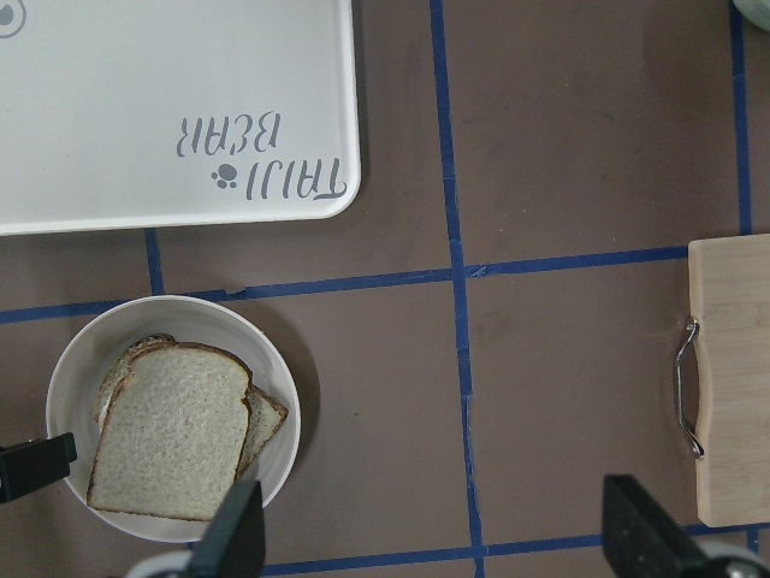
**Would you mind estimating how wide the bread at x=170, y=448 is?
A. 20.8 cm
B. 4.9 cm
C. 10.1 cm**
C

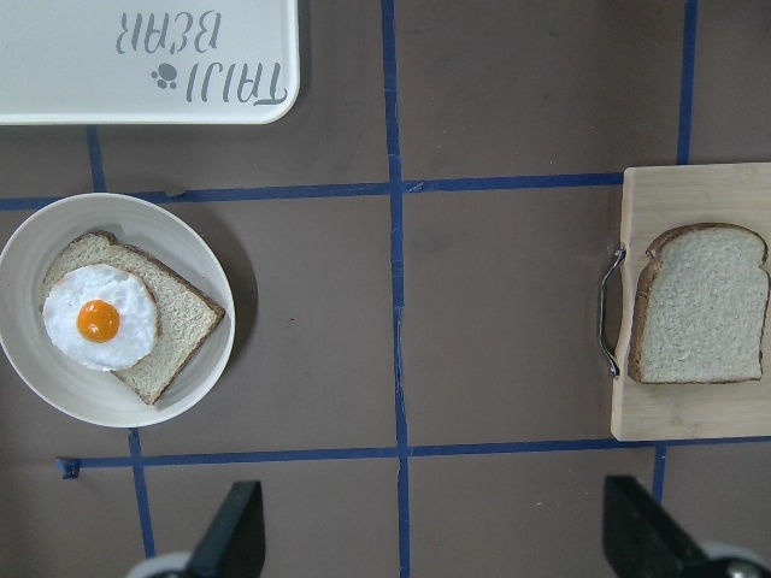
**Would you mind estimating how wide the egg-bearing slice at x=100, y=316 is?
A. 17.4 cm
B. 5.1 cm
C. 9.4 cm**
C

